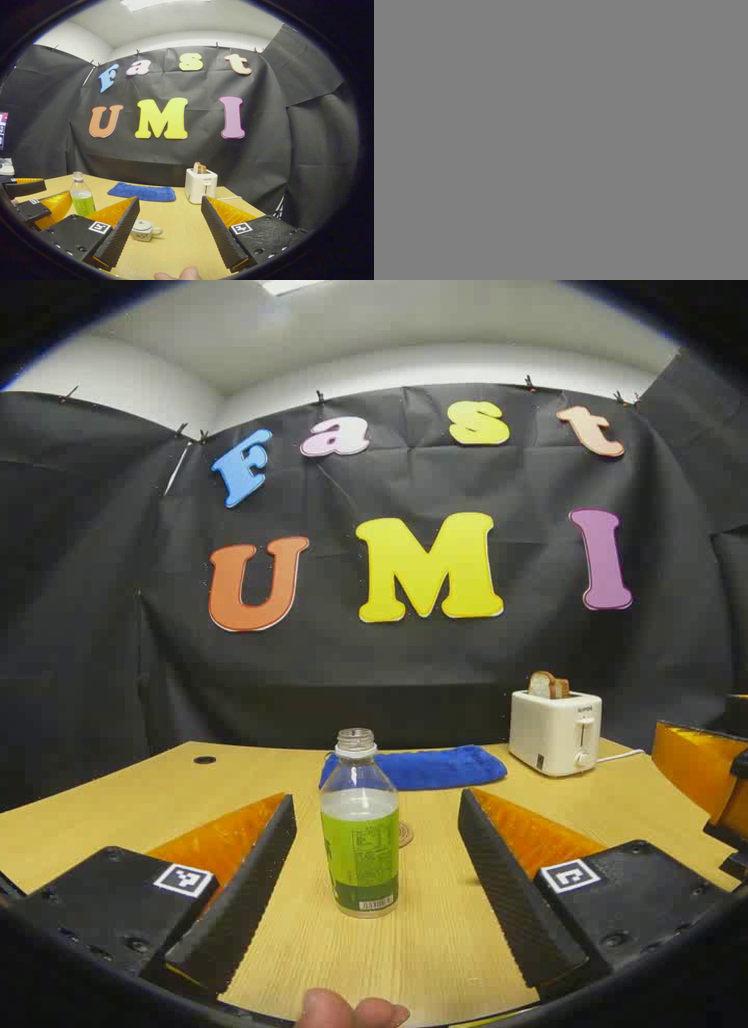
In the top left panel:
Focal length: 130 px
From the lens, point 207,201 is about 5 inches away.
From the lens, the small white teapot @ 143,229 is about 8 inches away.
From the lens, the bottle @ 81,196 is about 7 inches away.
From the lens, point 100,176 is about 29 inches away.
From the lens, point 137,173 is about 29 inches away.
